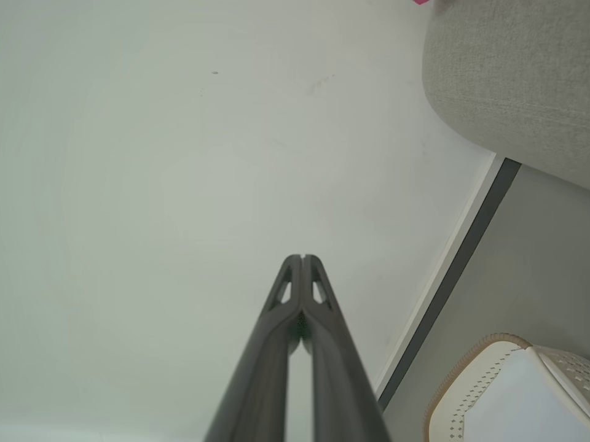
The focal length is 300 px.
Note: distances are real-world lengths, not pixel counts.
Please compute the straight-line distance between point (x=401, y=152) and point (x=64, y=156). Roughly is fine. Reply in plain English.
Close to 60 centimeters.
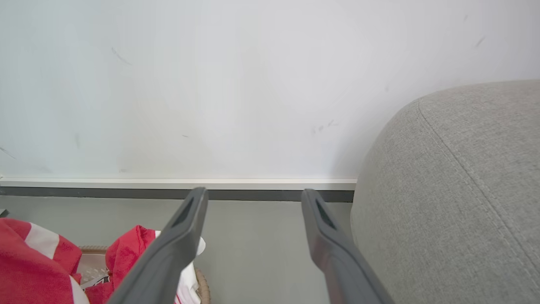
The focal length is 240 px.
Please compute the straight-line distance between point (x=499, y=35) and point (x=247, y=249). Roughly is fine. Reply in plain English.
Close to 56 centimeters.
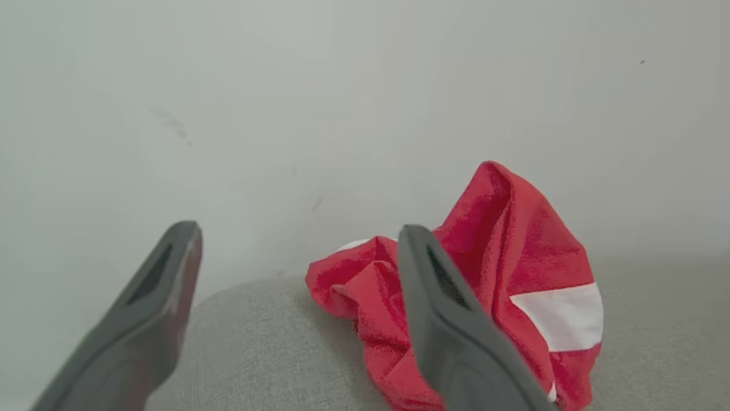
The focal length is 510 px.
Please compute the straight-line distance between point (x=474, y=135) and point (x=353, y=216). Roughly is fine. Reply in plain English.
Close to 17 centimeters.
